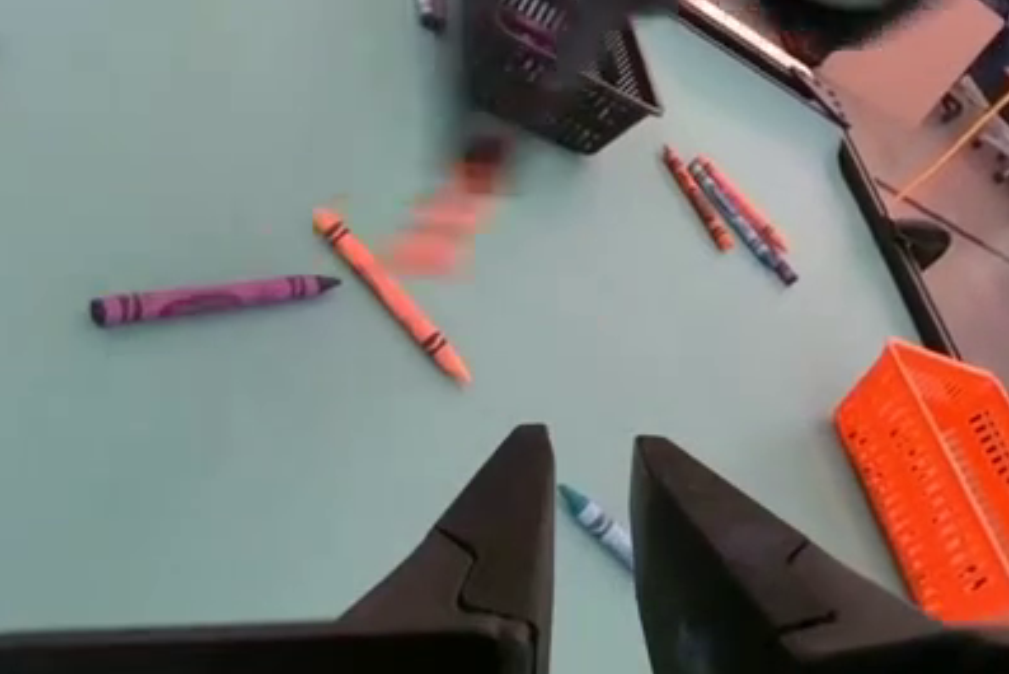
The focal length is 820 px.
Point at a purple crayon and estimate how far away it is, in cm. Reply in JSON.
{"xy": [186, 301], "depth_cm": 26.9}
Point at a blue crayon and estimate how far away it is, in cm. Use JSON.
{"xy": [585, 512], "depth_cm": 30.8}
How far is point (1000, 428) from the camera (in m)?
0.482
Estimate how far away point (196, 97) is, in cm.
33.8
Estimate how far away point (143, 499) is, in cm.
22.0
